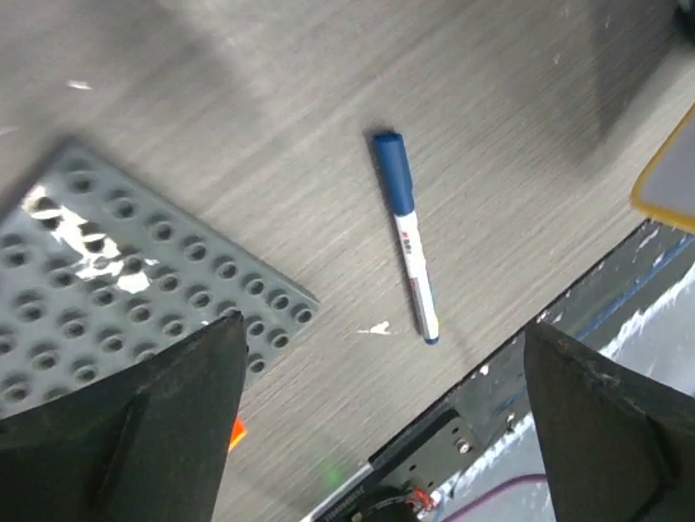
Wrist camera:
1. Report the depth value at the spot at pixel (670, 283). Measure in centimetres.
Close to 45.6 cm.
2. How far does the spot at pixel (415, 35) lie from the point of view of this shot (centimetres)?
22.3 cm.
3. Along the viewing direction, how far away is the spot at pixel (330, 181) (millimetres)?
About 242 mm from the camera.
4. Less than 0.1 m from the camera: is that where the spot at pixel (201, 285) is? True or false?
false
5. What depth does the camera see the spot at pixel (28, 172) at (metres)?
I'd say 0.186 m.
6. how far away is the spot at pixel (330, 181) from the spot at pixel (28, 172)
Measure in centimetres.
Looks like 11.1 cm.
